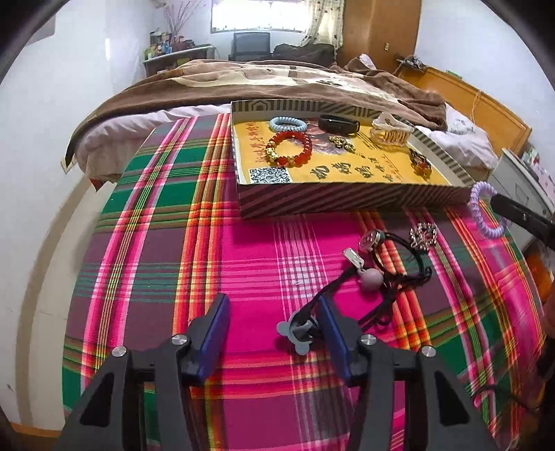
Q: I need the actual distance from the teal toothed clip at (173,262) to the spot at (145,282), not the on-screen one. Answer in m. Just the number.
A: teal toothed clip not found
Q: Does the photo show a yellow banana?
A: nope
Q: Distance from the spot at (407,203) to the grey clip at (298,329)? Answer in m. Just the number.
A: 0.171
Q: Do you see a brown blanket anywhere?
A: yep
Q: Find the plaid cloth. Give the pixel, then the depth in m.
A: (243,243), 0.154m
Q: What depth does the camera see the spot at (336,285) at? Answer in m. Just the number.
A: 0.135
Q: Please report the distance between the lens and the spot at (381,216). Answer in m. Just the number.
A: 0.181
